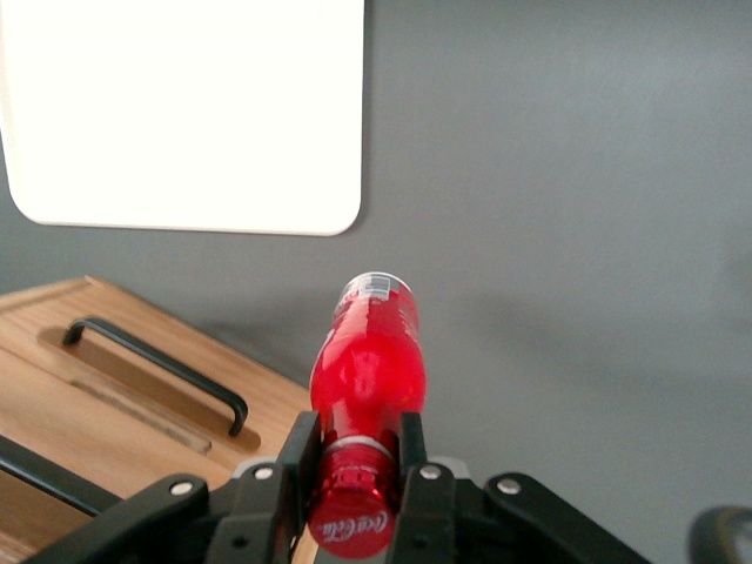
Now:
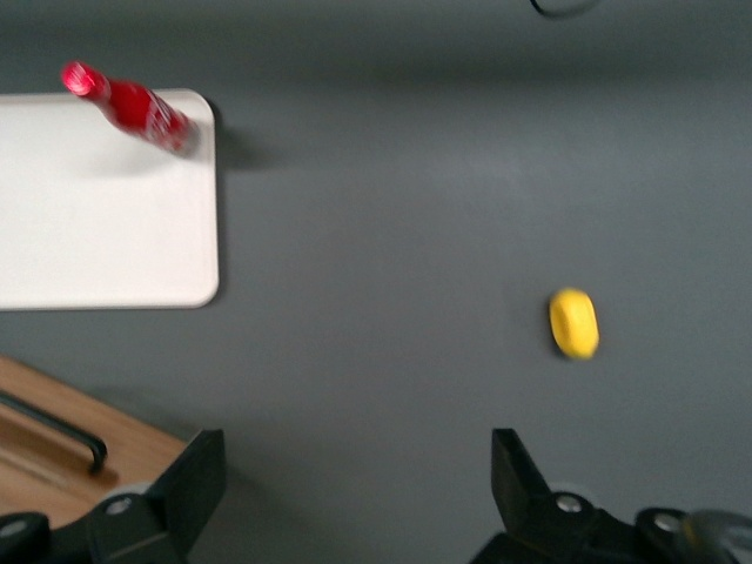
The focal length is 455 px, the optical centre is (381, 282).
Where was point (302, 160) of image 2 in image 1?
[483, 49]
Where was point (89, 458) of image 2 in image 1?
[230, 417]
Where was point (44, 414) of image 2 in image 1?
[173, 361]
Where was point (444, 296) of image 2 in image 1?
[646, 243]
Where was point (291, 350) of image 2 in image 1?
[445, 296]
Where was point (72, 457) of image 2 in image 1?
[211, 416]
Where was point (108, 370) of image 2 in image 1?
[224, 305]
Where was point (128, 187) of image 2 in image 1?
[252, 76]
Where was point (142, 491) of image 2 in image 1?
on the gripper
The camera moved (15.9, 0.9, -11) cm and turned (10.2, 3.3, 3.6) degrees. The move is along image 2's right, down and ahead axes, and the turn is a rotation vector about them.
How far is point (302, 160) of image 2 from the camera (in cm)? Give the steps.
In image 1: (483, 49)
Lens distortion: small
Corrected for the turn = (483, 49) rotated by (-10.2, -3.3, -3.6) degrees = (438, 141)
Disparity in x = 438 − 302 = 136 px
Pixels from centre = 438 − 381 = 57 px
Depth = (focal length × move right − pixels from centre × move ahead) / disparity = (455 × 15.9 − 57 × (-11)) / 136 = (7234.5 − (-627)) / 136 = 7861.5 / 136 = 57.8 cm
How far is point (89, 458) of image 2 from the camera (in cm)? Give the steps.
In image 1: (230, 417)
Lens distortion: small
Corrected for the turn = (230, 417) rotated by (-10.2, -3.3, -3.6) degrees = (200, 527)
Disparity in x = 200 − 89 = 111 px
Pixels from centre = 200 − 381 = -181 px
Depth = (focal length × move right − pixels from centre × move ahead) / disparity = (455 × 15.9 − (-181) × (-11)) / 111 = (7234.5 − 1991) / 111 = 5243.5 / 111 = 47.2 cm
